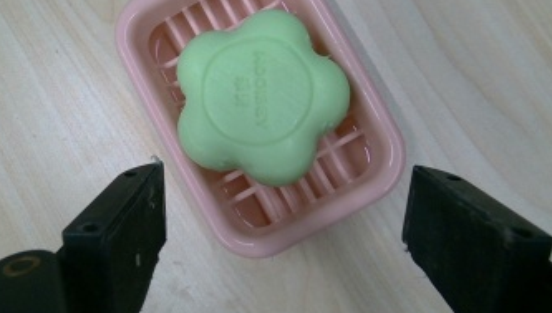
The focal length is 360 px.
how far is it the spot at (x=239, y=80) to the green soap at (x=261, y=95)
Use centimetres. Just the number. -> 0.9
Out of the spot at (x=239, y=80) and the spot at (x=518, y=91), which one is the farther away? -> spot at (x=518, y=91)
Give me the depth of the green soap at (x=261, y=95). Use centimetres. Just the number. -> 12.5
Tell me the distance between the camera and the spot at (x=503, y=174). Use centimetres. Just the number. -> 17.5
